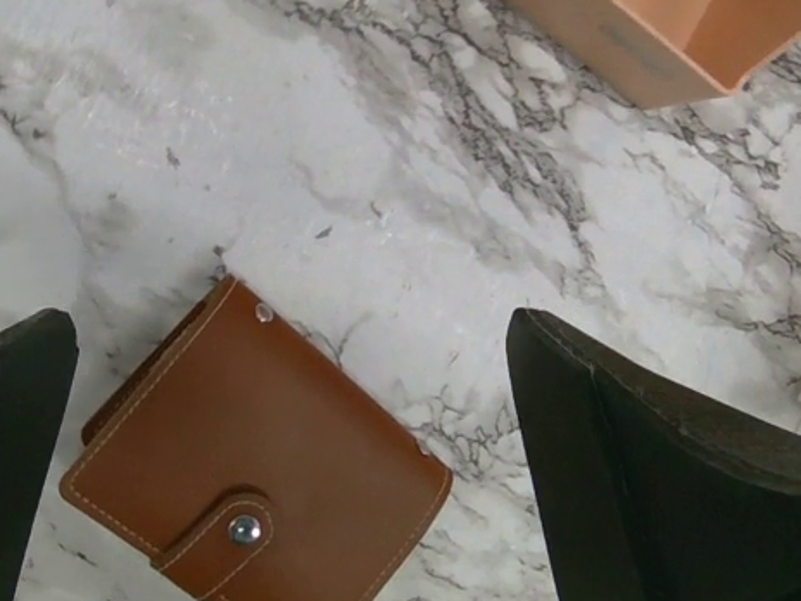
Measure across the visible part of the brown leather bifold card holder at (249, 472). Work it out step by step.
Actual span ≈ 10.6 cm
Edge pixels: (134, 373), (379, 588)
Apparent span = √((379 - 134)² + (588 - 373)²) = 326 px
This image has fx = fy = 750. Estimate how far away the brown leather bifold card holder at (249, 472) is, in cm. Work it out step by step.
Depth = focal length · actual span / apparent span = 750 · 10.6 / 326 = 24.4 cm
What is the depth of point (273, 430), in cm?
23.2
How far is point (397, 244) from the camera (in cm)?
25.9
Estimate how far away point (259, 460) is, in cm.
23.1
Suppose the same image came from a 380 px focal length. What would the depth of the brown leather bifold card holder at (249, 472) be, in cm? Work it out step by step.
Depth = focal length · actual span / apparent span = 380 · 10.6 / 326 = 12.4 cm
